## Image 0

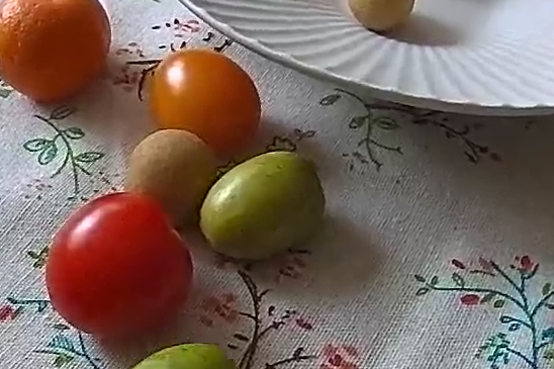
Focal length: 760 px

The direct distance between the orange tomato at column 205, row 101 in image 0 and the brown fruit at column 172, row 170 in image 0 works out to 1 inch.
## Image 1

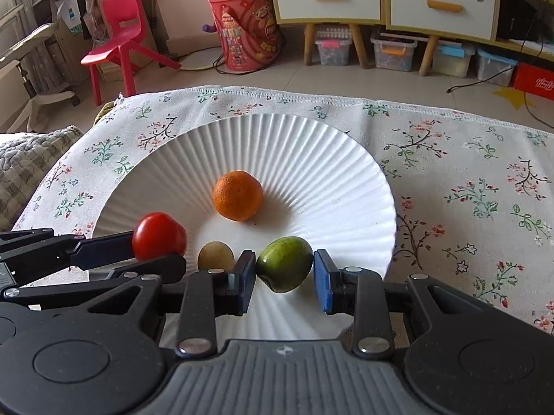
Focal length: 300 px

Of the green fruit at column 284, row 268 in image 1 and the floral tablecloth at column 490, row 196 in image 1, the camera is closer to the green fruit.
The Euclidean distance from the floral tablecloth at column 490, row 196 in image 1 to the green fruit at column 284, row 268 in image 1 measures 8 inches.
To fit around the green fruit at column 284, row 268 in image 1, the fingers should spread 1 inch.
